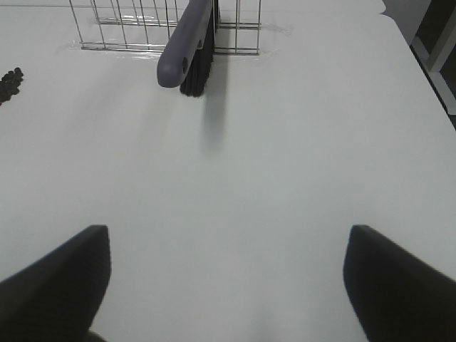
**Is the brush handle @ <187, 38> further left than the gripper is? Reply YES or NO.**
YES.

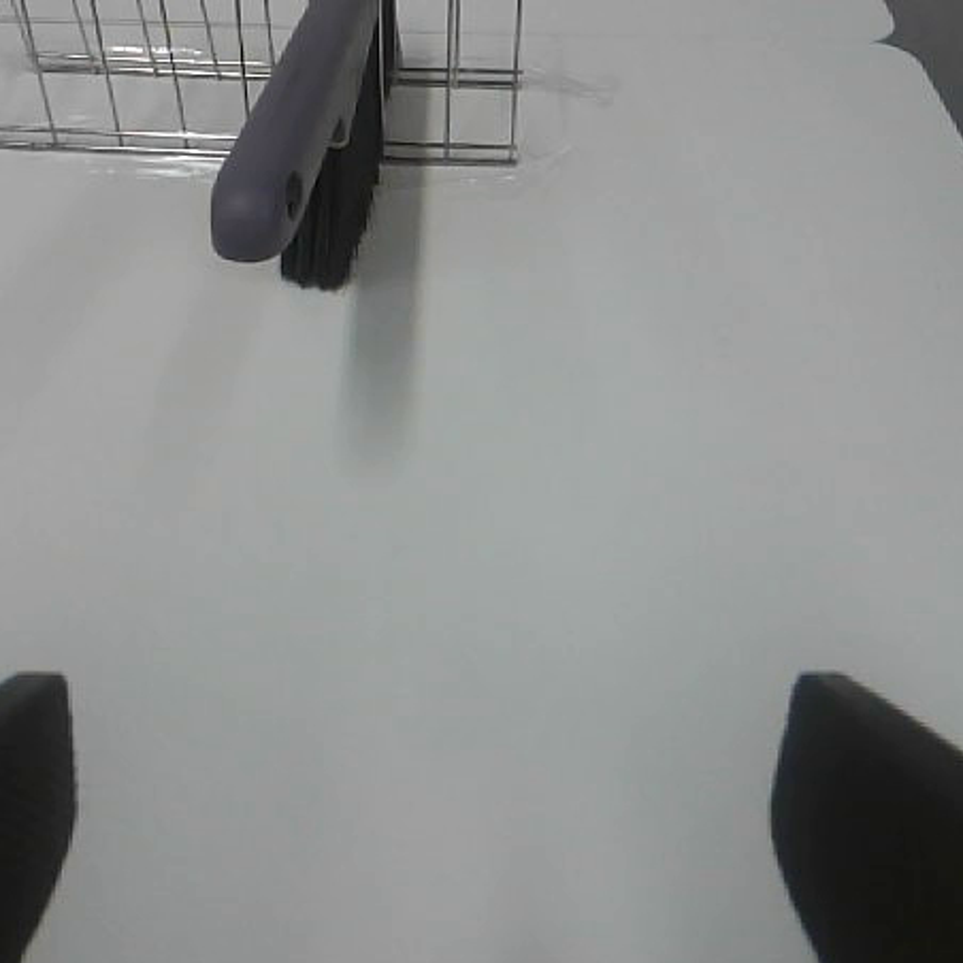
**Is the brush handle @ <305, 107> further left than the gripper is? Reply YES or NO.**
YES.

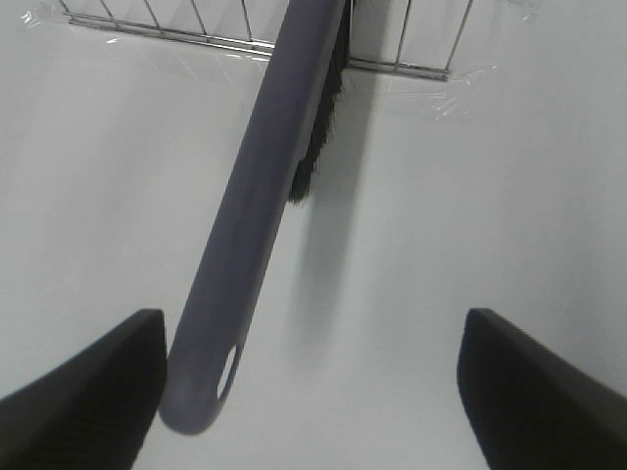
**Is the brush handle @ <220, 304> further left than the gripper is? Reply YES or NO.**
YES.

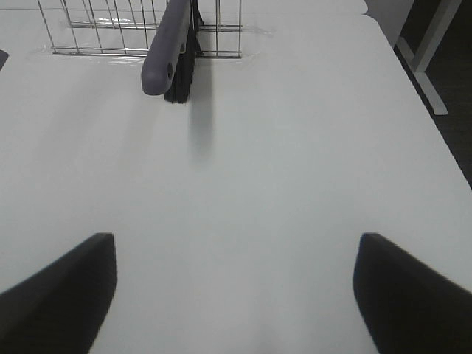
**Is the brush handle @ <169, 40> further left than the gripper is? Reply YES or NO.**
YES.

